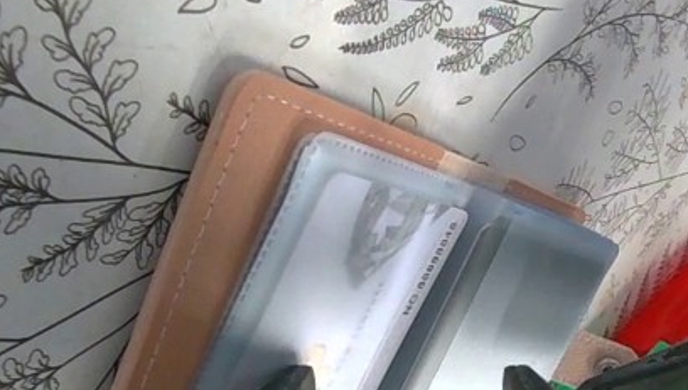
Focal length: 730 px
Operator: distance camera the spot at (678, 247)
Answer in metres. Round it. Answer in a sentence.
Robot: The spot at (678, 247) sits about 0.37 meters away.
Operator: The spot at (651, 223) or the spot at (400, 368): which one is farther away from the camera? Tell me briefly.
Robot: Farther: the spot at (651, 223)
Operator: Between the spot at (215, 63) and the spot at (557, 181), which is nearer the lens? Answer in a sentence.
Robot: That's the spot at (215, 63).
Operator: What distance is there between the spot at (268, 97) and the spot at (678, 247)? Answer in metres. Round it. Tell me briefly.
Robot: roughly 0.32 meters
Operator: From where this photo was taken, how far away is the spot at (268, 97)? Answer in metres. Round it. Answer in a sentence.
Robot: The spot at (268, 97) sits about 0.11 meters away.
